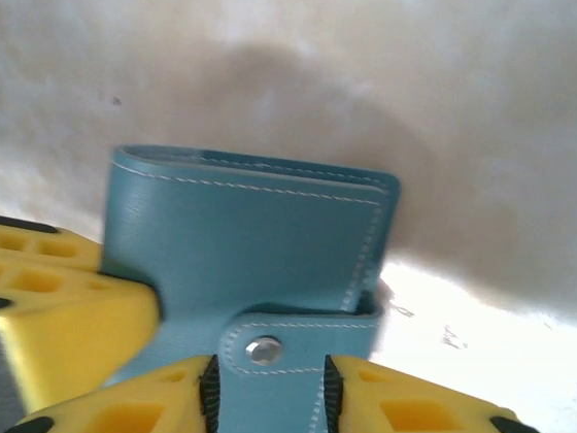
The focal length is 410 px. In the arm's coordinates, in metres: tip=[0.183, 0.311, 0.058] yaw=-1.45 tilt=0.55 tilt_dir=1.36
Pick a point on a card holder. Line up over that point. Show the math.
Card holder: at (249, 243)
Spot straight below the gripper: (324, 317)
Gap right in the picture: about -0.017 m
Gap up in the picture: about 0.024 m
Picture right, in the arm's axes = (cos(yaw), sin(yaw)) = (cos(-1.45), sin(-1.45)) = (0.121, -0.993)
Picture up, in the arm's axes = (-sin(yaw), cos(yaw)) = (0.993, 0.121)
Move = gap right * picture right + gap up * picture up = -0.017 * (0.121, -0.993) + 0.024 * (0.993, 0.121) = (0.022, 0.020) m
Goal = tip + move = (0.183, 0.311) + (0.022, 0.020) = (0.205, 0.331) m
Distance to move = sqrt(0.022^2 + 0.020^2) = 0.030 m
Lined up before moving (within 0.02 m)? 0.030 >= 0.02, so no
